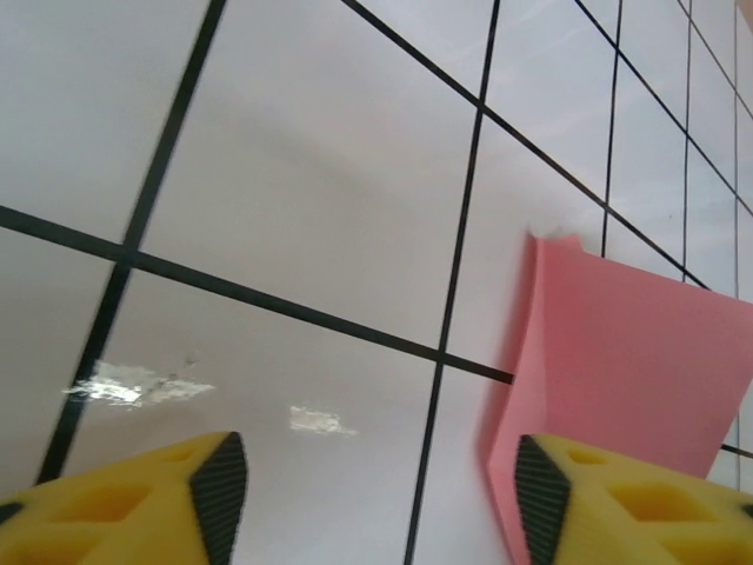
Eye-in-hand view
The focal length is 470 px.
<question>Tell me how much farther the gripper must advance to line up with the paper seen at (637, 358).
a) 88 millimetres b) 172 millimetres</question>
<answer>a)</answer>
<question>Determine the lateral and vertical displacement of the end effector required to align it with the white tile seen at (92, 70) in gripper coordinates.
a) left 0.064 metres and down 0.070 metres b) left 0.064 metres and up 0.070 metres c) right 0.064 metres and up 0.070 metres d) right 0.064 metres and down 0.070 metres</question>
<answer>b)</answer>
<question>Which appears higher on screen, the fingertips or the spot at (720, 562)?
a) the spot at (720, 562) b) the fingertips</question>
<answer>b)</answer>
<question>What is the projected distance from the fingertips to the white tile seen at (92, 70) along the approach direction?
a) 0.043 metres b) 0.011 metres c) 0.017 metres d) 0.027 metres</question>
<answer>a)</answer>
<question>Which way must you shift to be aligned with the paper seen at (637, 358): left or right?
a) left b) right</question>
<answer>b)</answer>
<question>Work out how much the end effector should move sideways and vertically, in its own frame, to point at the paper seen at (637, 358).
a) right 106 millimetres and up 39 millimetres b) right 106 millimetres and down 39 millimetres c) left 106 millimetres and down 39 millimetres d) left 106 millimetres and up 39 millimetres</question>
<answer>b)</answer>
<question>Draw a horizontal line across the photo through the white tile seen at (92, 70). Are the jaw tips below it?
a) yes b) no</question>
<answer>a)</answer>
